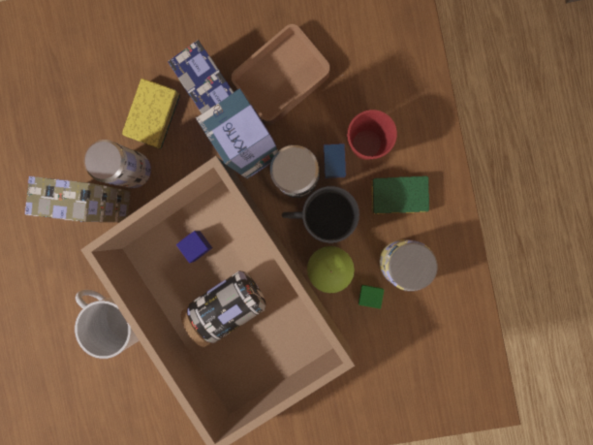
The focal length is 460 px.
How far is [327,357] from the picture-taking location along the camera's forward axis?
2.547 feet

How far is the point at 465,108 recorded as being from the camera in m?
1.571

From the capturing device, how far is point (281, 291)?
0.817 m

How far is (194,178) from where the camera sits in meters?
0.708

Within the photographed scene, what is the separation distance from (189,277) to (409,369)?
41.9 cm

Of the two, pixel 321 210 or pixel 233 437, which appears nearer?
pixel 233 437

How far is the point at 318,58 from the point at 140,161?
0.352 meters

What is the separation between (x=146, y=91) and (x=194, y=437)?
624 mm

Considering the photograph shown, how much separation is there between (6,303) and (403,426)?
29.88 inches

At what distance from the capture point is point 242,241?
0.821m

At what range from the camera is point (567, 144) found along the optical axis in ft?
5.099

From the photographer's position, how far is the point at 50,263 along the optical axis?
0.841 m

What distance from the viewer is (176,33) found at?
834 mm

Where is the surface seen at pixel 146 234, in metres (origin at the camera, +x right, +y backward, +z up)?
(-0.271, -0.830, -0.021)

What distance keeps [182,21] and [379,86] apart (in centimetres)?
36.9

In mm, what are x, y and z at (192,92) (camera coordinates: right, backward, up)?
(-169, -752, 210)

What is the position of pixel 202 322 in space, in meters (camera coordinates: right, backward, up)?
(-0.153, -0.743, -0.162)

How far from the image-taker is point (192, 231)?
826mm

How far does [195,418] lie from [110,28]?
69.3 cm

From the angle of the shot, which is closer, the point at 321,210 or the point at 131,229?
the point at 131,229
